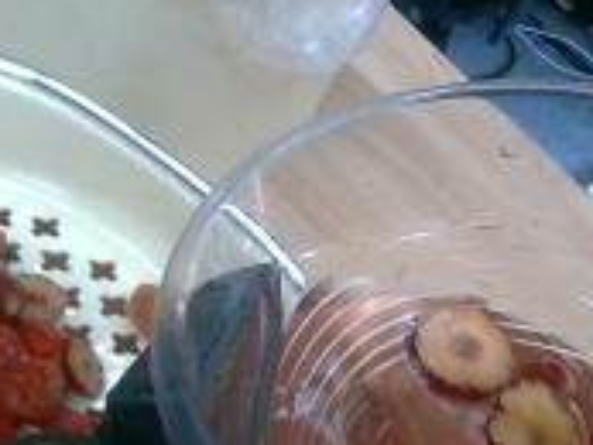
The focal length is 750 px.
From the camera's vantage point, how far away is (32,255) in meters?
0.195

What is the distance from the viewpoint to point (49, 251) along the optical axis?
19.8cm

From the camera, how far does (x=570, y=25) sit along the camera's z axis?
203.5cm

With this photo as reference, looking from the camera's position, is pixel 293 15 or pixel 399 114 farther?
pixel 293 15

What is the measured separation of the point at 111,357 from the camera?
0.181 meters

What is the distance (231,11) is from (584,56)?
6.225ft

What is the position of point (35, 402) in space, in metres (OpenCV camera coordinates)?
(-0.050, 0.036, 0.153)

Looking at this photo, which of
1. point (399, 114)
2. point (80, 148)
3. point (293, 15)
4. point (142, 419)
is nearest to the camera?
point (142, 419)

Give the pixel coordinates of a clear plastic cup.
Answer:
(543,391)

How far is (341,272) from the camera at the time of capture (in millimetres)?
128

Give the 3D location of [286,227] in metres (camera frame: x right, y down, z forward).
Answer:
(-0.001, 0.001, 0.113)

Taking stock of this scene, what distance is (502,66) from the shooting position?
1.756 m

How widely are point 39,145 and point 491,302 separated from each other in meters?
0.122

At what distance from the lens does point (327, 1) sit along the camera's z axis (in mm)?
298

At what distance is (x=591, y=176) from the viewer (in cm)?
11.9

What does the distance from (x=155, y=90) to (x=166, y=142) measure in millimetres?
29

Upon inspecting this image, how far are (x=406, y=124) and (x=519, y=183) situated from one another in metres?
0.024

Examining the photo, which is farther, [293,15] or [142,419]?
[293,15]
